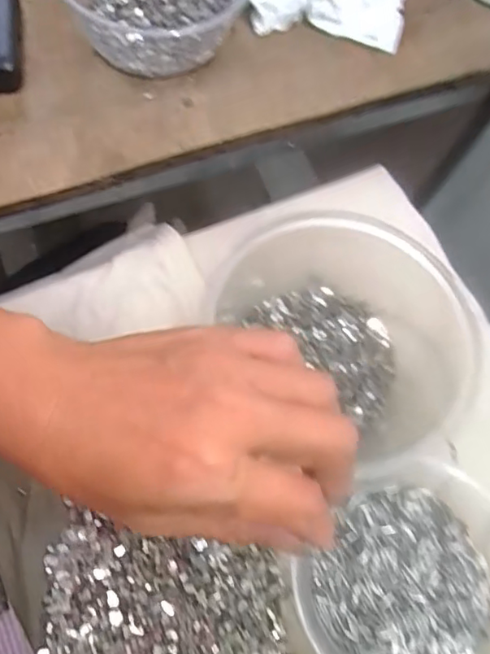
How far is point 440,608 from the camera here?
29.8 centimetres

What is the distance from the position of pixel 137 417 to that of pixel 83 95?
0.919ft

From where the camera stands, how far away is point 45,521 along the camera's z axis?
0.304 metres

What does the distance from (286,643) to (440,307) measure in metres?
0.227

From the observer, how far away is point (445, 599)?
30.0cm

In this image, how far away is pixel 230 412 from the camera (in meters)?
0.180

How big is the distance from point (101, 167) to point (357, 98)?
0.595 feet

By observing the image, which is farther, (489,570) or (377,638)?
(489,570)

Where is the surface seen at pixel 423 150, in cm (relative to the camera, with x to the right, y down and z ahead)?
(18.1, -17.9, 61.9)

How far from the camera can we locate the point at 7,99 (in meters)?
0.377

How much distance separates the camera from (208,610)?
0.919 ft

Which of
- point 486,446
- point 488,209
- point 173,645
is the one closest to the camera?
point 173,645

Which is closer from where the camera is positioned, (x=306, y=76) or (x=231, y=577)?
(x=231, y=577)

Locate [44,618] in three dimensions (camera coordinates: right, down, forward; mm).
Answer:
(-107, 156, 286)

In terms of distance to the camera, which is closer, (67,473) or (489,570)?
(67,473)

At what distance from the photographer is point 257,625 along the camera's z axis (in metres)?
0.289

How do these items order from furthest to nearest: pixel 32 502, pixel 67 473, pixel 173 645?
pixel 32 502 → pixel 173 645 → pixel 67 473

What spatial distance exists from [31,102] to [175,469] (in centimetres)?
30.8

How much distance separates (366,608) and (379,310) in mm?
187

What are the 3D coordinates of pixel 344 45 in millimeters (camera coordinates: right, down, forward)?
(67, -193, 418)

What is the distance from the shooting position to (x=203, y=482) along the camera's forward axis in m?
0.168

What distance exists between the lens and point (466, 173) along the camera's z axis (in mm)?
564

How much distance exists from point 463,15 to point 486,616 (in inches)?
16.11
